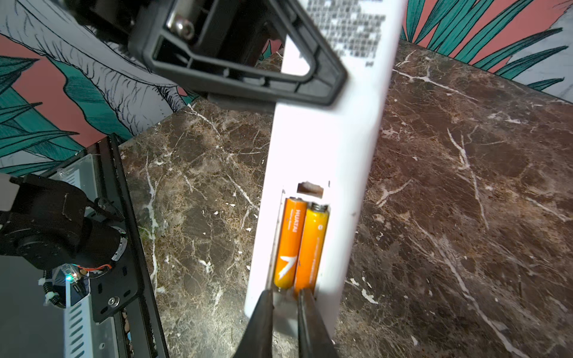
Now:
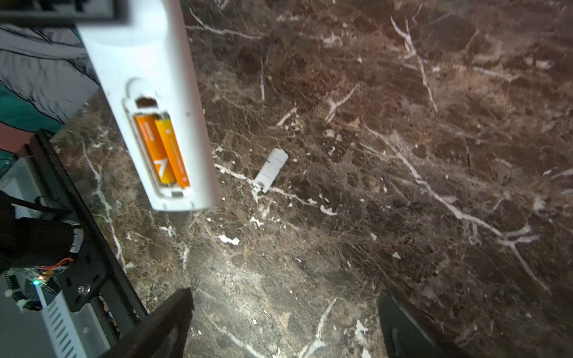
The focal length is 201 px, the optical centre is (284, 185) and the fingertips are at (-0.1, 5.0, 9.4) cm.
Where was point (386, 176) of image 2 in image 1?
[432, 279]
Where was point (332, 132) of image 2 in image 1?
[381, 218]
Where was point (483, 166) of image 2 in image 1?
[536, 301]
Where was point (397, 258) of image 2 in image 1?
out of view
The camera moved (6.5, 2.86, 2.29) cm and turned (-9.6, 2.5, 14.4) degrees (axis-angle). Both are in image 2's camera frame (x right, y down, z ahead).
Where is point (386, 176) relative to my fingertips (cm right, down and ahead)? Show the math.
In image 1: (432, 279)
Lens distortion: small
Corrected for the turn = (432, 279) rotated by (9.6, -2.5, -14.4) degrees = (426, 204)
Disparity in x = 426 − 386 = 40 px
Pixels from centre = 426 − 284 = 142 px
Depth = (focal length × move right − pixels from centre × move ahead) / disparity = (201 × 6.5 − 142 × 2.29) / 40 = (1306.5 − 325.18) / 40 = 981.32 / 40 = 24.5 cm
Right of the camera = (x − centre x) × depth / focal length = (386 − 284) × 24.5 / 201 = 12.4 cm
Down from the camera = (y − centre y) × depth / focal length = (176 − 185) × 24.5 / 201 = -1.1 cm
Offset = (right, down, depth) − fingertips = (12.4, -1.1, 24.5) − (-0.1, 5.0, 9.4) = (12.5, -6.1, 15.1) cm
Would the fingertips close on that exact spot? no
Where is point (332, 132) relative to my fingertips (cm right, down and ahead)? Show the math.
In image 1: (381, 218)
Lens distortion: small
Corrected for the turn = (381, 218) rotated by (9.6, -2.5, -14.4) degrees = (371, 161)
Disparity in x = 371 − 332 = 39 px
Pixels from centre = 371 − 284 = 87 px
Depth = (focal length × move right − pixels from centre × move ahead) / disparity = (201 × 6.5 − 87 × 2.29) / 39 = (1306.5 − 199.23) / 39 = 1107.27 / 39 = 28.4 cm
Right of the camera ≈ 6.8 cm
Down from the camera ≈ -7.0 cm
Offset = (right, down, depth) − fingertips = (6.8, -7.0, 28.4) − (-0.1, 5.0, 9.4) = (6.9, -12.0, 19.0) cm
Would the fingertips close on that exact spot? no
